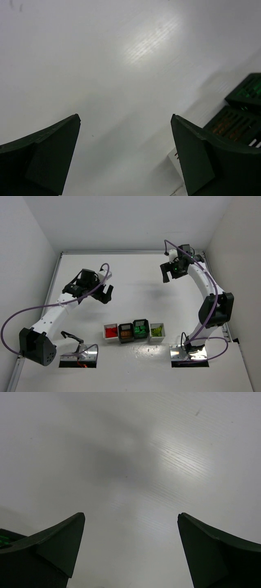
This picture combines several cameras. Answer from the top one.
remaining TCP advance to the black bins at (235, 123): 0.06 metres
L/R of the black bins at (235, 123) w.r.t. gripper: Right
